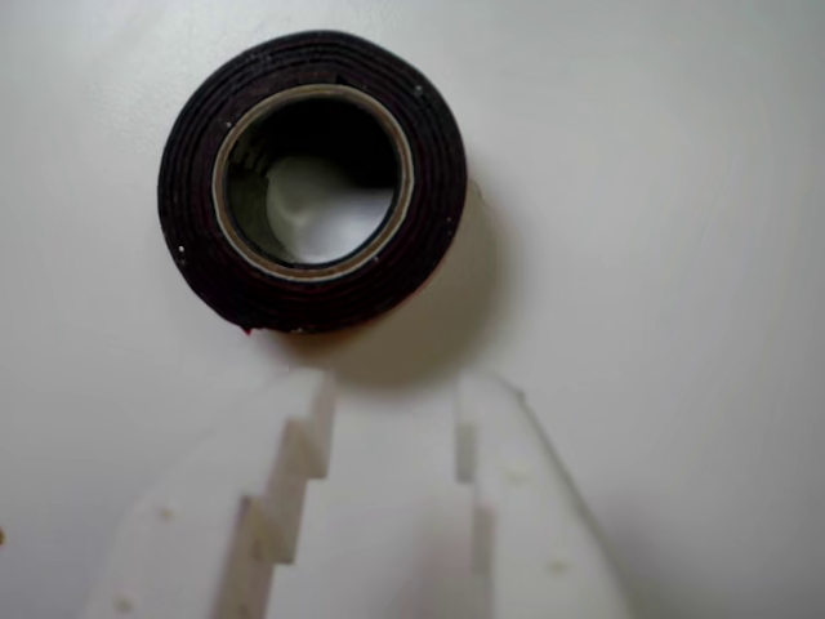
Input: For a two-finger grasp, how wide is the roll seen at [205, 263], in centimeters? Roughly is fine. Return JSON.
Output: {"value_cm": 14}
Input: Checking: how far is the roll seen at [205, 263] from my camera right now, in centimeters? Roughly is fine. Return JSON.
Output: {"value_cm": 14}
